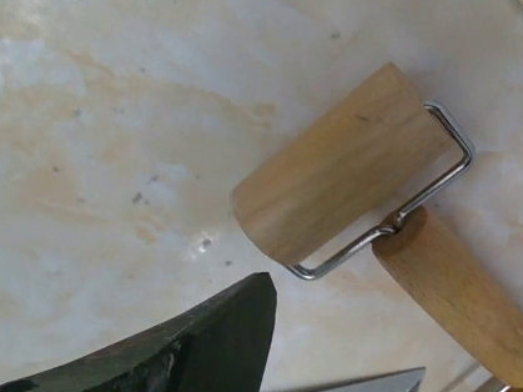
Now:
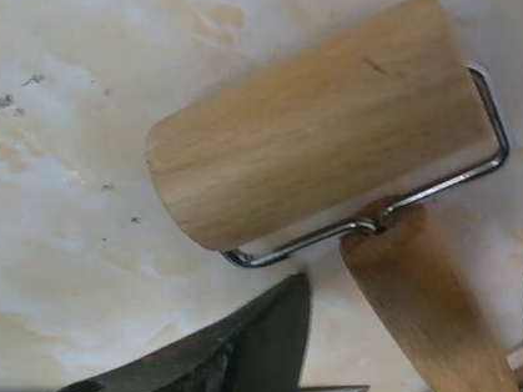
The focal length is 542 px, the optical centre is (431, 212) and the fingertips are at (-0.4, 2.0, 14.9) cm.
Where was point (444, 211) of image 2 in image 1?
[446, 211]
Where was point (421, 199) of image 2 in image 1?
[422, 203]
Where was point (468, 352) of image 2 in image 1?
[485, 311]
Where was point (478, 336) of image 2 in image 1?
[491, 298]
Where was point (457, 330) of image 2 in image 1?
[471, 294]
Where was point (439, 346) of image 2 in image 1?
[461, 309]
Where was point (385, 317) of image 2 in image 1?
[416, 296]
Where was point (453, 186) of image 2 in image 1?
[441, 189]
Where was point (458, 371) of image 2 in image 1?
[482, 328]
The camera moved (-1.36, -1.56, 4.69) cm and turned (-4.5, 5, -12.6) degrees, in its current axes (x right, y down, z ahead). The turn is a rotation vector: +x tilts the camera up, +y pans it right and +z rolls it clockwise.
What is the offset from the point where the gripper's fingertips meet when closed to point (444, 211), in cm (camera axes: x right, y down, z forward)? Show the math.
In image 1: (446, 211)
Lens distortion: small
With the camera's turn undone = (446, 211) rotated by (4.5, -5, 12.6) degrees = (404, 167)
Parallax in y = 167 − 211 = -44 px
Pixels from centre = 167 − 212 = -45 px
Depth = (focal length × move down − pixels from centre × move ahead) / parallax = (542 × (-1.56) − (-45) × 4.69) / (-44) = (-845.52 − (-211.05)) / (-44) = -634.47 / (-44) = 14.4 cm
Right of the camera = (x − centre x) × depth / focal length = (444 − 431) × 14.4 / 542 = 0.3 cm
Down from the camera = (y − centre y) × depth / focal length = (211 − 212) × 14.4 / 542 = 0.0 cm
Offset = (right, down, depth) − fingertips = (0.3, 0.0, 14.4) − (-0.4, 2.0, 14.9) = (0.7, -2.0, -0.5) cm
Between the fingers? maybe
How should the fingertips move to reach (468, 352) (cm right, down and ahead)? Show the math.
In image 1: (485, 311)
Lens distortion: small
With the camera's turn undone = (485, 311) rotated by (4.5, -5, 12.6) degrees = (420, 272)
Parallax in y = 272 − 352 = -80 px
Pixels from centre = 272 − 212 = 60 px
Depth = (focal length × move down − pixels from centre × move ahead) / parallax = (542 × (-1.56) − 60 × 4.69) / (-80) = (-845.52 − 281.4) / (-80) = -1126.92 / (-80) = 14.1 cm
Right of the camera = (x − centre x) × depth / focal length = (468 − 431) × 14.1 / 542 = 1.0 cm
Down from the camera = (y − centre y) × depth / focal length = (352 − 212) × 14.1 / 542 = 3.6 cm
Offset = (right, down, depth) − fingertips = (1.0, 3.6, 14.1) − (-0.4, 2.0, 14.9) = (1.4, 1.6, -0.8) cm
Between the fingers? yes
